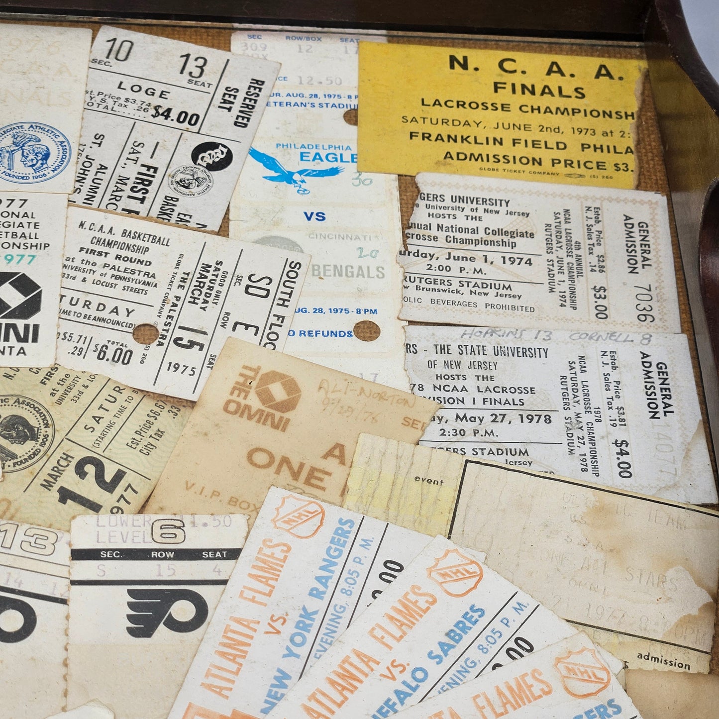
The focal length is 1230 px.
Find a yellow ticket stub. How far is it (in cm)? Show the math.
Pixel: (497, 114)
Endpoints: (359, 105), (633, 122)
Size in the image = sqrt((633 - 359)^2 + (122 - 105)^2) = 275 px
Actual size: about 9.7 cm
Distance = focal length * actual size / size in the image = 1230 * 9.7 / 275 = 43.4 cm
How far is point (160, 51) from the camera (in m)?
0.431
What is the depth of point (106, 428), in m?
0.378
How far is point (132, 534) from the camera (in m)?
0.367
